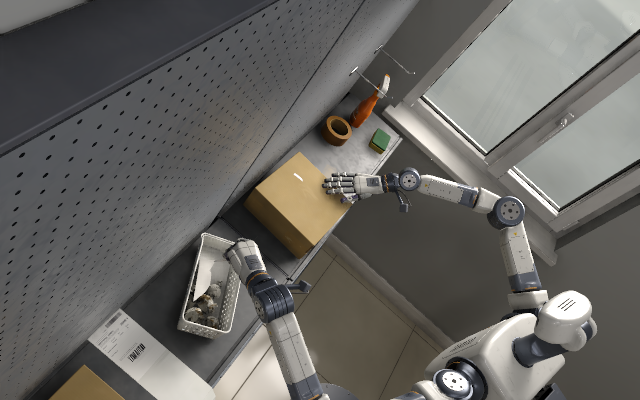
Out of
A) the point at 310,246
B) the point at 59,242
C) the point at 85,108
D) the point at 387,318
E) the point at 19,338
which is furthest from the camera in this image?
the point at 387,318

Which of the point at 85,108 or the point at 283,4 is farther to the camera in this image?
the point at 283,4

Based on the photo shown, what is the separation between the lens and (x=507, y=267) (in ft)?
5.453

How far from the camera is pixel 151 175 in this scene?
66.8cm

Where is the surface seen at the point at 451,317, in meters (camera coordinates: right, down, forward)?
(0.713, 0.637, 2.895)

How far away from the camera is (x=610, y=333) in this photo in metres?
2.447

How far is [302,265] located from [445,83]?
2.842 metres

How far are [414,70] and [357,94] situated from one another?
30.1 cm

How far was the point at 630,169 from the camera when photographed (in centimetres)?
207.9

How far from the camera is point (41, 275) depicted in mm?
598

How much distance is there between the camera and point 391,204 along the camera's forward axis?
264.7 cm

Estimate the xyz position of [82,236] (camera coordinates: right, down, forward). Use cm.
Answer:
(-27.5, 4.2, 61.7)

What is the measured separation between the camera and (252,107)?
868 millimetres

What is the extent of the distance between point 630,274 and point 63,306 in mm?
2210

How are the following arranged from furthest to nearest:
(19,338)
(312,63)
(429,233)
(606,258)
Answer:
(429,233) → (606,258) → (312,63) → (19,338)

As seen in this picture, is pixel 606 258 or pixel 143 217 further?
pixel 606 258

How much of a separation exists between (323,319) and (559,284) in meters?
1.150

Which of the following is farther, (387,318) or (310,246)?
(387,318)

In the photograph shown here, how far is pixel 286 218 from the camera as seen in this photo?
1.575 metres

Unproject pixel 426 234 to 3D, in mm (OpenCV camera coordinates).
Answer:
(528, 171, 2647)

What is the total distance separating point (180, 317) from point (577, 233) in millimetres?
1741

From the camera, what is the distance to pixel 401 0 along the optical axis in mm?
1437

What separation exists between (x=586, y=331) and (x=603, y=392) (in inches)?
69.00
